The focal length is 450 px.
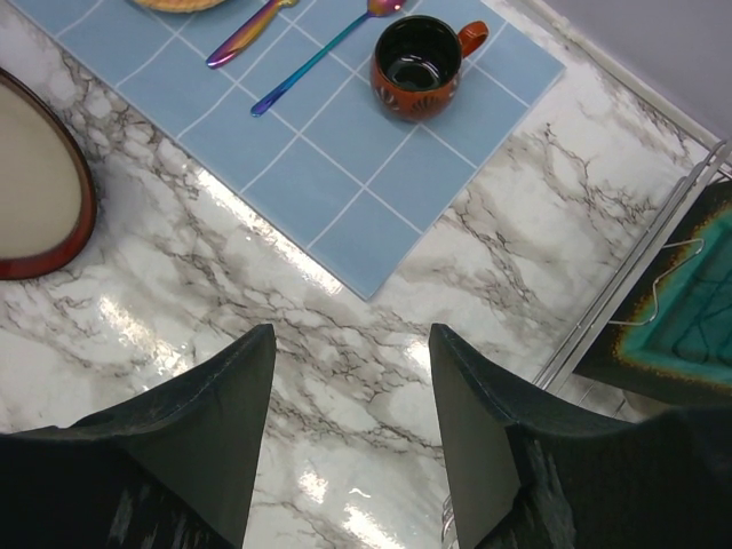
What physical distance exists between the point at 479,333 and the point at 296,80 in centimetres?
29.9

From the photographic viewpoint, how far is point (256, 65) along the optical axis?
1.440 ft

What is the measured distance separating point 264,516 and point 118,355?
0.196 meters

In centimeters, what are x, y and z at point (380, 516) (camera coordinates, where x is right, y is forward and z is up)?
(1.0, 39.0, -20.9)

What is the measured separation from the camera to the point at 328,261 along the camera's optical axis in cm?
41.3

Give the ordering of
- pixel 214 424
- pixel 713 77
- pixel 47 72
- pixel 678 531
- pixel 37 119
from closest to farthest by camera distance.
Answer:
pixel 678 531 < pixel 214 424 < pixel 37 119 < pixel 713 77 < pixel 47 72

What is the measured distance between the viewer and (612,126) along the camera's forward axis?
435mm

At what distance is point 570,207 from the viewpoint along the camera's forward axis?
42.4 cm

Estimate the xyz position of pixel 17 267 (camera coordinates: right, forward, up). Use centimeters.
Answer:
(-31.8, 40.2, 0.9)

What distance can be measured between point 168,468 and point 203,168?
40.1 centimetres

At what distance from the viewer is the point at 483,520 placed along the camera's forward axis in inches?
3.20

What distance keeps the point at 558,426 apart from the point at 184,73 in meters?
0.480

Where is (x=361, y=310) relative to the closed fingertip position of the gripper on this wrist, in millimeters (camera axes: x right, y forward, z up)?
(0, 263, -11)

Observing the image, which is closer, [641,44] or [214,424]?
[214,424]

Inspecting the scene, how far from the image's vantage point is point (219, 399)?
0.094 m

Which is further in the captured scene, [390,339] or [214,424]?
[390,339]

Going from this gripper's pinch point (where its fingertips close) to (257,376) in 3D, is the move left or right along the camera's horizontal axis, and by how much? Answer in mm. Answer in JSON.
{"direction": "left", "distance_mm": 25}

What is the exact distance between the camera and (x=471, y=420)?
0.088 meters

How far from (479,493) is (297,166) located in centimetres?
38.3

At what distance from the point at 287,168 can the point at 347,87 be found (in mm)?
100

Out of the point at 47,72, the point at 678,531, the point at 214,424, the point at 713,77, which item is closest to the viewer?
the point at 678,531

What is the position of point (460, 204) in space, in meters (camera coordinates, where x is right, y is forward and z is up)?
(0.086, 0.424, 0.069)

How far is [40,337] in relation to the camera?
1.341ft

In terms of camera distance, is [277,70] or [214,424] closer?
[214,424]

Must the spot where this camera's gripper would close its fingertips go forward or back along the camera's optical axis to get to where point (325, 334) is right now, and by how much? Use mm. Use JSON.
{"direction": "forward", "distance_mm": 260}

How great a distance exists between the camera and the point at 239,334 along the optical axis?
0.408m

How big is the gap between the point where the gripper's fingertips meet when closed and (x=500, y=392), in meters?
0.070
